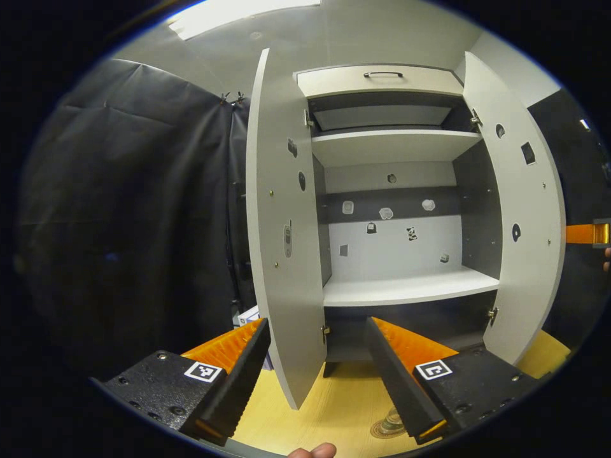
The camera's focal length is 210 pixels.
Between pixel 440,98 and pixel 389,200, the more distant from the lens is pixel 389,200.
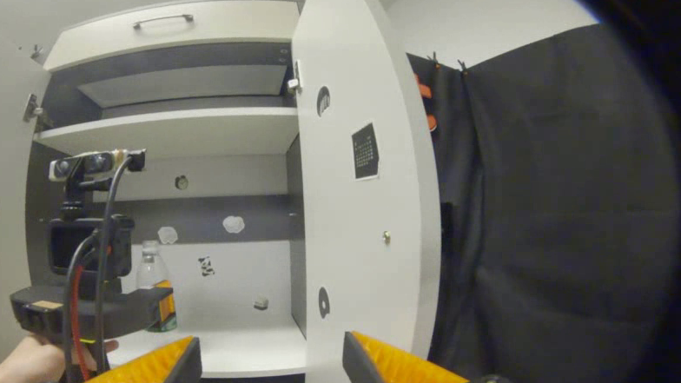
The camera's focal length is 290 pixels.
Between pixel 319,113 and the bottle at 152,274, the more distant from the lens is the bottle at 152,274.
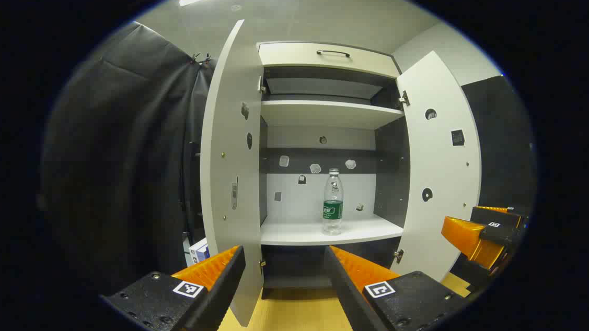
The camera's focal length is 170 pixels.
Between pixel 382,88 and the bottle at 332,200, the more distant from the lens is pixel 382,88.
